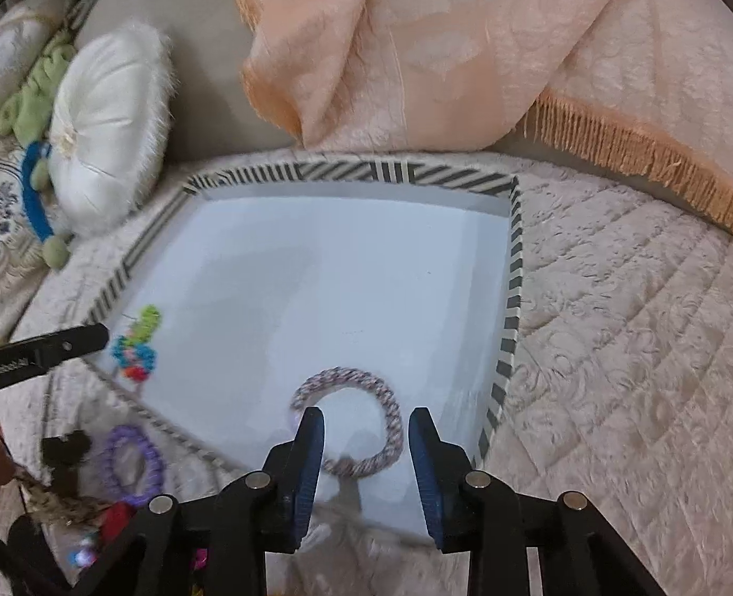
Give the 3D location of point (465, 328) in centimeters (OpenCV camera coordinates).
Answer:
(5.7, 1.7, 18.2)

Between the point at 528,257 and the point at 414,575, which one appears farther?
the point at 528,257

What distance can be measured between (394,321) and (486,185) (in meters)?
0.123

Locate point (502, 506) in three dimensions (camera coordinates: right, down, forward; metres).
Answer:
(0.033, 0.049, 0.062)

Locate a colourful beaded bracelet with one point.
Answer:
(136, 344)

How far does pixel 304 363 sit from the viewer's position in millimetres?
188

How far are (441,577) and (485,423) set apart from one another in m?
0.078

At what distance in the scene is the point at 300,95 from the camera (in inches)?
12.50

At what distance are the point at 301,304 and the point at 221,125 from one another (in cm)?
40.6

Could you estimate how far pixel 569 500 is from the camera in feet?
0.196

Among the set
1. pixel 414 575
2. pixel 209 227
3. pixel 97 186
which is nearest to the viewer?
pixel 414 575

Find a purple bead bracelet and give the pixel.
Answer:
(133,463)

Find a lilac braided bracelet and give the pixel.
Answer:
(353, 426)

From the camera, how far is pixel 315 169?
0.867 ft

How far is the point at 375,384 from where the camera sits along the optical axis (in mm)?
167

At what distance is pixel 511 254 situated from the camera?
0.179m

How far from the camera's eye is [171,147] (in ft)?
1.592

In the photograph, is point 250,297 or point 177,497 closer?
point 177,497

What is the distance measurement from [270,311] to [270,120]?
0.857 ft

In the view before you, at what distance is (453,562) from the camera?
0.361 feet
